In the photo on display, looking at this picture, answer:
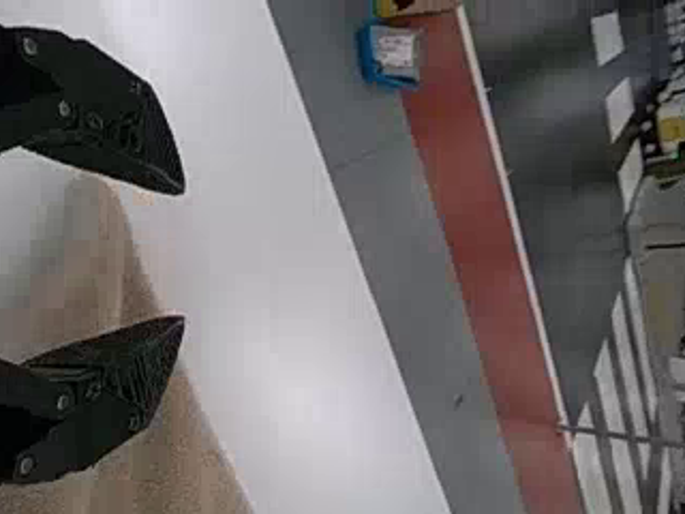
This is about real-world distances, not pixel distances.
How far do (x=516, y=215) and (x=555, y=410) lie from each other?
139.1 cm

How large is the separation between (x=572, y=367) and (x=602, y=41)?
4.409 meters

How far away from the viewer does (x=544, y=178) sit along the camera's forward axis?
3449 mm

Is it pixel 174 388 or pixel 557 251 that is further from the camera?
pixel 557 251

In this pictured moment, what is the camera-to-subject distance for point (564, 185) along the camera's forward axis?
3825mm

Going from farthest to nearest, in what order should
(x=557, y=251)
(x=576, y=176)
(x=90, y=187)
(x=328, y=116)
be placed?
1. (x=576, y=176)
2. (x=557, y=251)
3. (x=328, y=116)
4. (x=90, y=187)

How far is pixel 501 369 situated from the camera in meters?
2.565

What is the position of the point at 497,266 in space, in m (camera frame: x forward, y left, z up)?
(2.641, -0.888, -0.055)

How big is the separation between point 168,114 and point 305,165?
0.126 metres

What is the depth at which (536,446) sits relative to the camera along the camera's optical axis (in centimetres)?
284.2

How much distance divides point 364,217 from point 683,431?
7892mm

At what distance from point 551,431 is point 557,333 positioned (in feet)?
2.292

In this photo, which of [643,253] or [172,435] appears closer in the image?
[172,435]

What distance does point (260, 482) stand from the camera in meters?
0.338

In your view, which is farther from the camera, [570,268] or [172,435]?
[570,268]

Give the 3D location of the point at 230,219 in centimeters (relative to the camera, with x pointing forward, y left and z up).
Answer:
(33.7, 8.1, 2.7)

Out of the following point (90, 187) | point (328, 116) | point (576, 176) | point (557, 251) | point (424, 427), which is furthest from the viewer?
point (576, 176)

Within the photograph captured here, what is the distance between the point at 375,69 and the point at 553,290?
2322mm

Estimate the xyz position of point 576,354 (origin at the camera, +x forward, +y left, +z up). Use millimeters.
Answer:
(3672, -1875, -780)

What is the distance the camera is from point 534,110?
11.225 ft

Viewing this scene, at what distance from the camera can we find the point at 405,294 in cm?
189.7

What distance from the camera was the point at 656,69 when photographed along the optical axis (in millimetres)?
9687

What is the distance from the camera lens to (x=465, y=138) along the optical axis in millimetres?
2469
